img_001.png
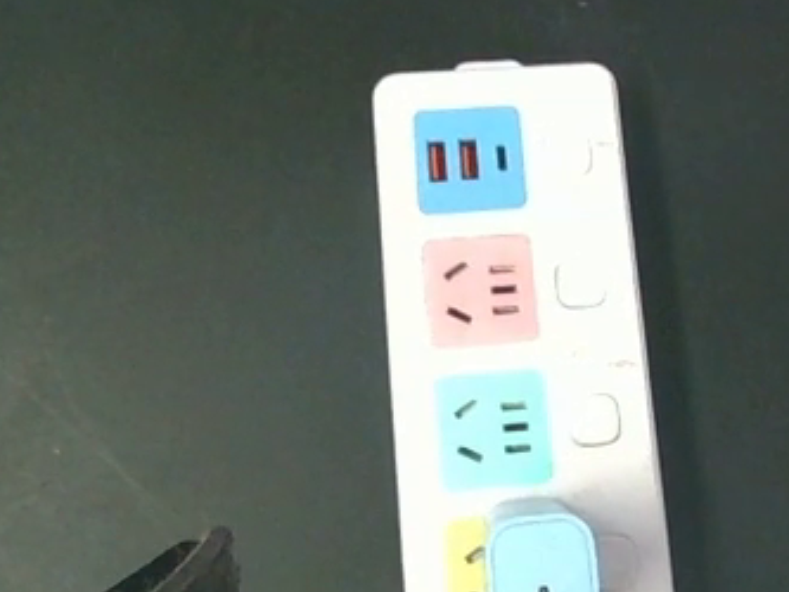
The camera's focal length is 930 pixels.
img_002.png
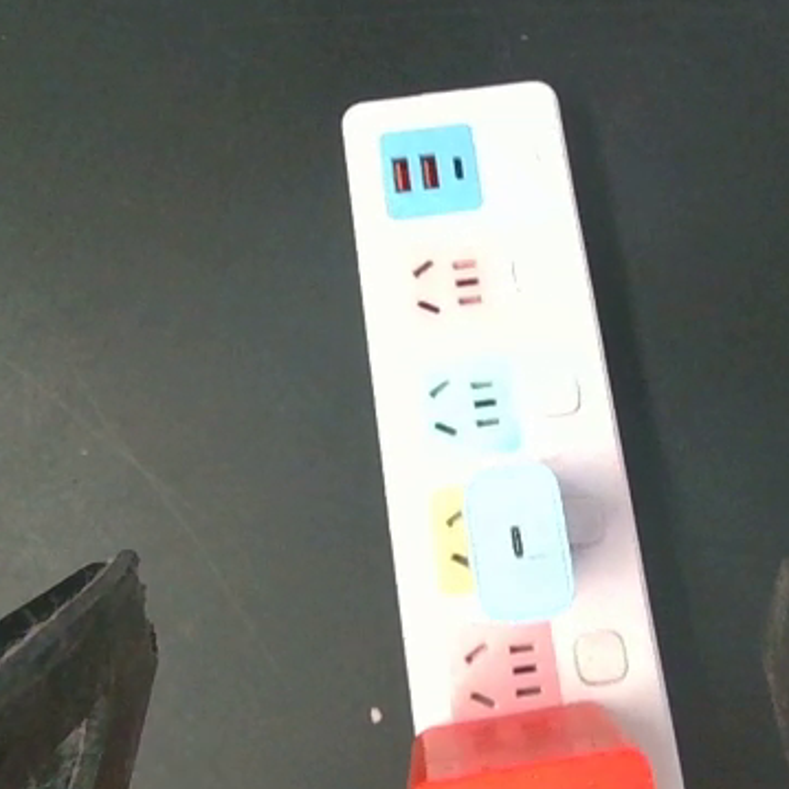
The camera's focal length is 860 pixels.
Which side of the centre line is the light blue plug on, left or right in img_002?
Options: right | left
right
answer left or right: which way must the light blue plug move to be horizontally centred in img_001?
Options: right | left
left
